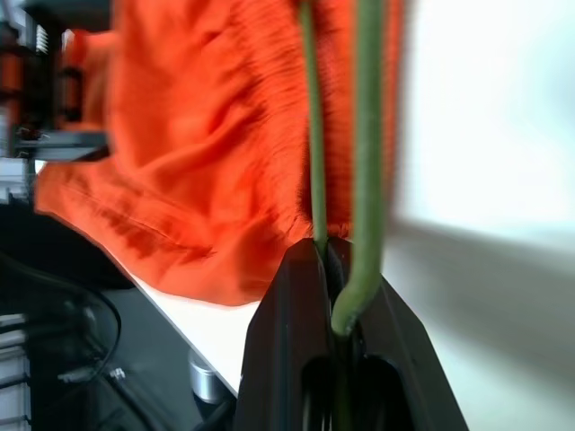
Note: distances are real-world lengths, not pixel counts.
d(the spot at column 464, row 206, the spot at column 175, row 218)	11.3 cm.
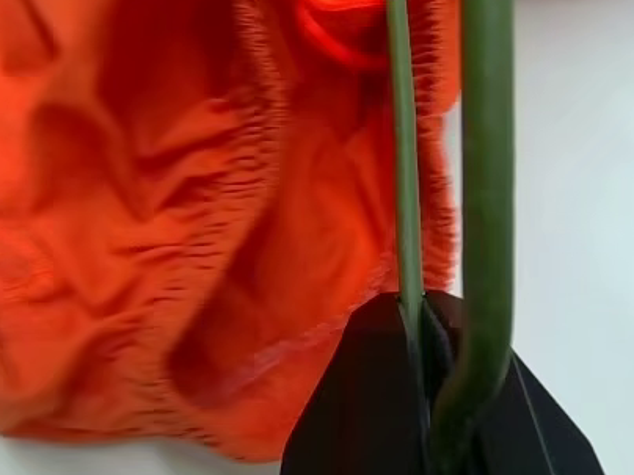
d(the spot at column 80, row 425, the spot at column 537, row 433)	9.4 cm.
